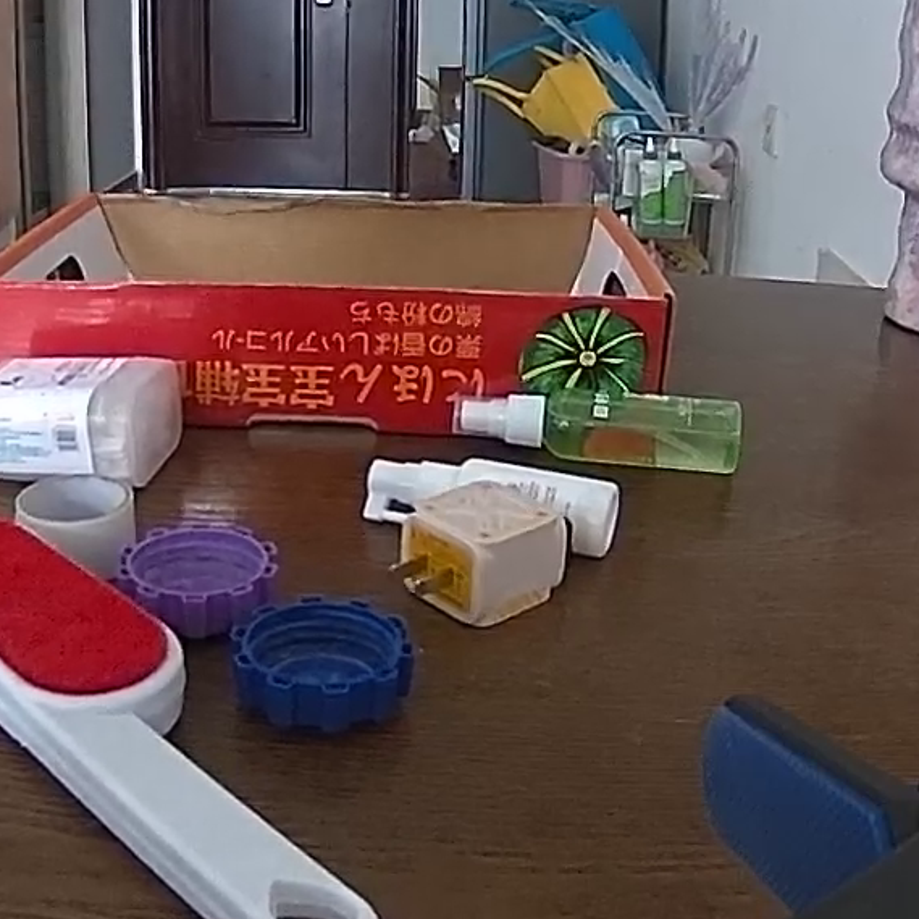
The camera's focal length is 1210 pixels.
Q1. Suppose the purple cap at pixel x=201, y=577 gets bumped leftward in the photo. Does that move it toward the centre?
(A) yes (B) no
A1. (B)

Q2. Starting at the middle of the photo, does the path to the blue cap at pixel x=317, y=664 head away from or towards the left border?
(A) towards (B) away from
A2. (A)

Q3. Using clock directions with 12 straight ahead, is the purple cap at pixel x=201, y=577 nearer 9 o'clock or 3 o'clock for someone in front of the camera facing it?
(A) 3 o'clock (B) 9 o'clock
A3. (A)

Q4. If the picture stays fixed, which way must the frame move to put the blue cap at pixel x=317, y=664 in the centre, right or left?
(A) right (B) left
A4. (B)

